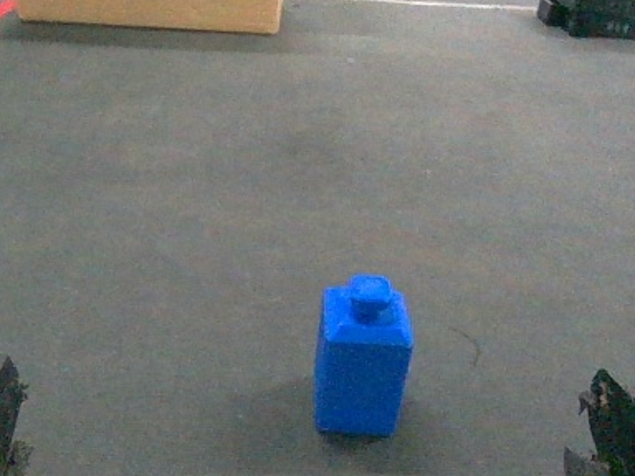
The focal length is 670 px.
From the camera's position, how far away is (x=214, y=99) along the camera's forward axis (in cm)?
85.0

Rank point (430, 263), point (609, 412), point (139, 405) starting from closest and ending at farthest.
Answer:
point (609, 412) < point (139, 405) < point (430, 263)

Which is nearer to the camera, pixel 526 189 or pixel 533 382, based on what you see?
pixel 533 382

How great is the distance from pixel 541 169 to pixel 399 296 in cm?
42.1

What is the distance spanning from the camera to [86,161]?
26.15 inches

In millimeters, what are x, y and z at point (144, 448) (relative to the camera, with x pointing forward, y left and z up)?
(355, 94, -115)

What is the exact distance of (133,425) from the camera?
368 millimetres

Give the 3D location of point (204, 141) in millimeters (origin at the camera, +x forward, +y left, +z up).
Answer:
(734, 126, 107)

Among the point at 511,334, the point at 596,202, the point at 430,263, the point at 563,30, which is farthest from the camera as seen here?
the point at 563,30

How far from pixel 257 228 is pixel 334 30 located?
0.748m

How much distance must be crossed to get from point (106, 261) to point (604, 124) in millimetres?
665

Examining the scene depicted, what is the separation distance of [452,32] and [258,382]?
1.020m

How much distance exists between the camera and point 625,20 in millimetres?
1280

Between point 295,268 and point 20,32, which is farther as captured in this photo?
point 20,32

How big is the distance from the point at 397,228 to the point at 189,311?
215mm

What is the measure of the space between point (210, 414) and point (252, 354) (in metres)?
0.058

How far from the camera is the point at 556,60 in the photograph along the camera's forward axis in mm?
1144

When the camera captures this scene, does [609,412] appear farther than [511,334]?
No

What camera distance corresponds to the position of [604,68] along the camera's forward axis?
1.120m

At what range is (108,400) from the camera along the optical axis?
0.382 meters

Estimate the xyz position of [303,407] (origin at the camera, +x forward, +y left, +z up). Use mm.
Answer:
(394, 9, -100)

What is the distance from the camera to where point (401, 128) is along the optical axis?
0.810 meters

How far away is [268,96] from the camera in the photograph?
34.57 inches
